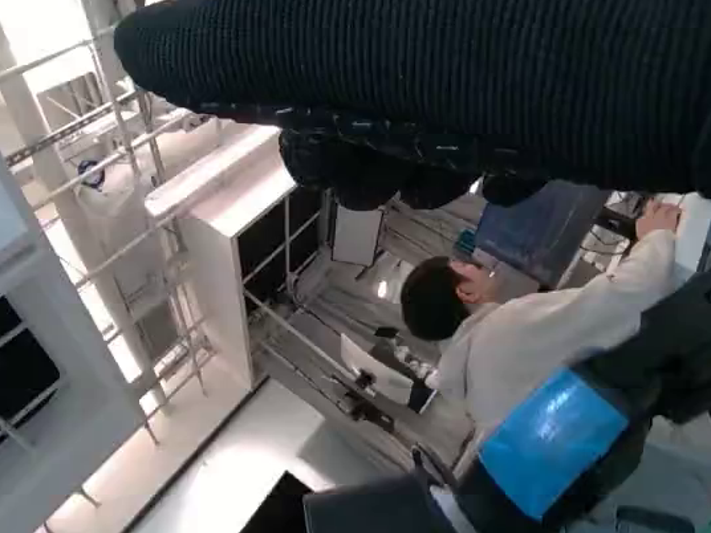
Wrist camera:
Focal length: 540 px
how far away is the surface at (193,77) from the surface at (340,49)
Answer in a sentence.
Answer:
The straight-line distance between the surface at (340,49) and the surface at (193,77) is 2.5 cm.
What's the z-distance of the glove at (475,64) from the camera? Answer in a sentence.
Answer:
The glove at (475,64) lies at roughly 6.2 cm from the camera.
Work out how far the surface at (219,15) is from the camera's viewpoint. Answer in a sentence.
Answer:
The z-distance from the camera to the surface at (219,15) is 7.5 cm.
From the camera's point of view, is the surface at (463,16) more than 3 cm away?
Answer:
yes
How far away from the viewer does the surface at (340,49) sit? Answer in a sentence.
Answer:
In this image, the depth of the surface at (340,49) is roughly 6.9 cm.
Distance between the surface at (406,37) and the glove at (475,64) please
Answer in a sentence.
Answer:
The vector from the surface at (406,37) to the glove at (475,64) has a length of 0.9 cm.
Checking: how far is the surface at (425,74) from my camera right now? Answer in a sentence.
Answer:
The camera is separated from the surface at (425,74) by 6.5 cm.
Quick one: depth of the surface at (193,77)? Answer in a sentence.
Answer:
The z-distance from the camera to the surface at (193,77) is 8.0 cm.
